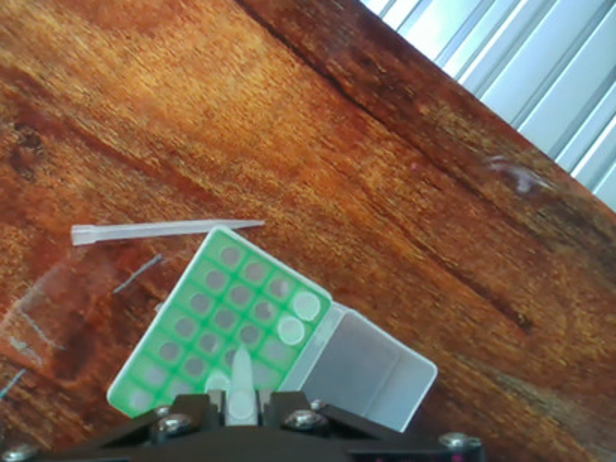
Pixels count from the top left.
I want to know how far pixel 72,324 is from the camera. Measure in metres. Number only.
0.519
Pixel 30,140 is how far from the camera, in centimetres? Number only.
51.3
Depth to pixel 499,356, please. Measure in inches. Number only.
22.3
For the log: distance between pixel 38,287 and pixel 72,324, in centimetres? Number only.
4.0
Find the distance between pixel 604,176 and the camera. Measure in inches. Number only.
22.8
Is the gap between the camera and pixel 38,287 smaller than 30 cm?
no
